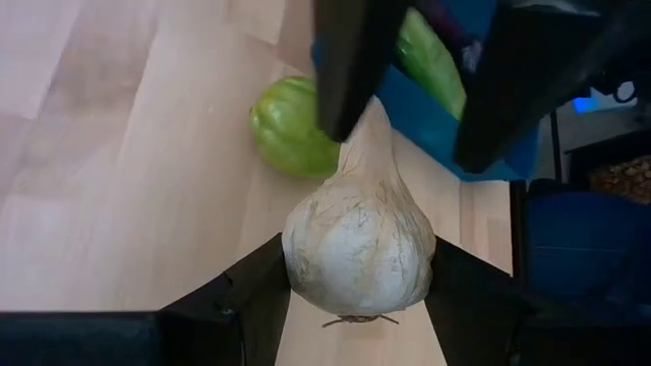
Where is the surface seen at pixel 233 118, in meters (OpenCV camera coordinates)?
(-0.076, -0.054, 0.262)

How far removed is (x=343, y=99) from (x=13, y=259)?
22.4 cm

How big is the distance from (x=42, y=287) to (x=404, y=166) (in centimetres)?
29.5

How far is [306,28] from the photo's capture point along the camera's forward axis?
1.021 ft

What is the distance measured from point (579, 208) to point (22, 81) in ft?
2.759

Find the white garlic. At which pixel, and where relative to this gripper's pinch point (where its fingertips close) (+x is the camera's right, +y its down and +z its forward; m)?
(358, 244), offset (-0.003, -0.006, -0.033)

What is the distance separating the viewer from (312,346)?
0.257 meters

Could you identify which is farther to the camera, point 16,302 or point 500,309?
point 16,302

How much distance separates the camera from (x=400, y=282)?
0.077 m

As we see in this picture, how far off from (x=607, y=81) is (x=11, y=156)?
0.773 meters

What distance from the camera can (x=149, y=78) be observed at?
0.239m

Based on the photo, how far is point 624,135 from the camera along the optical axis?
165.5 centimetres

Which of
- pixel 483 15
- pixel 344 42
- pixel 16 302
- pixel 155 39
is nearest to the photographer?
pixel 344 42

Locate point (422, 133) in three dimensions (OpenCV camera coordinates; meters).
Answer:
(0.094, -0.053, 0.329)

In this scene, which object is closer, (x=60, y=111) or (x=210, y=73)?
(x=60, y=111)

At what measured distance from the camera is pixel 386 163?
0.098 m

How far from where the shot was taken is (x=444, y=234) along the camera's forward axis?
13.45 inches

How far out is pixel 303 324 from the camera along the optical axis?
0.841 ft
